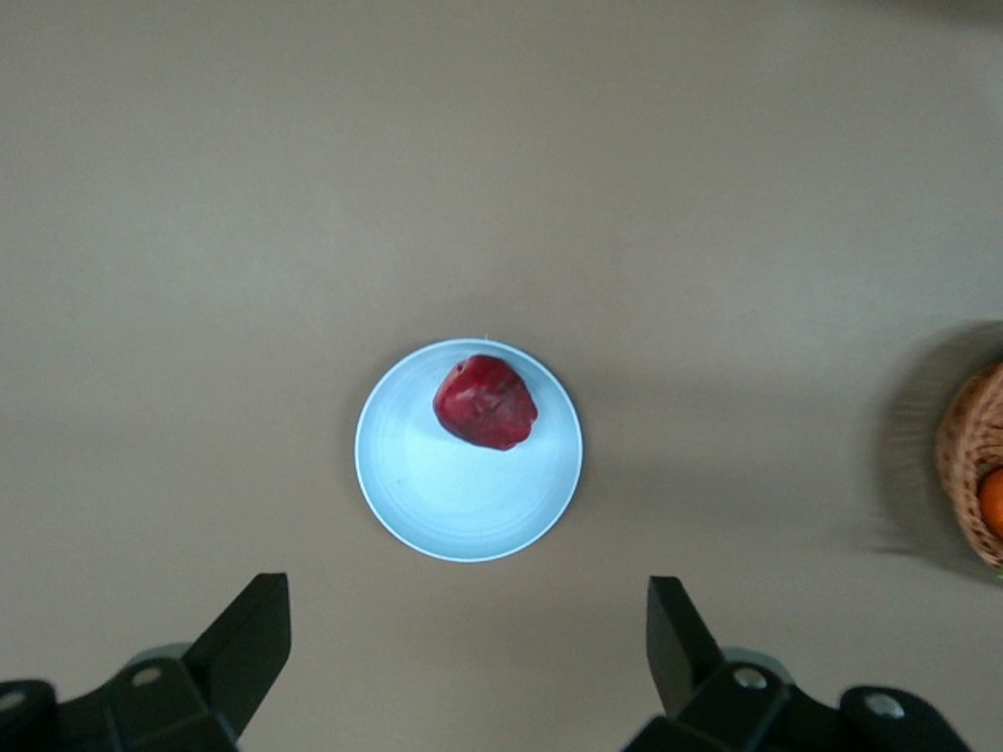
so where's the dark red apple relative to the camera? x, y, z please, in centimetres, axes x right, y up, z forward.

[-1.9, -1.6, 47.9]

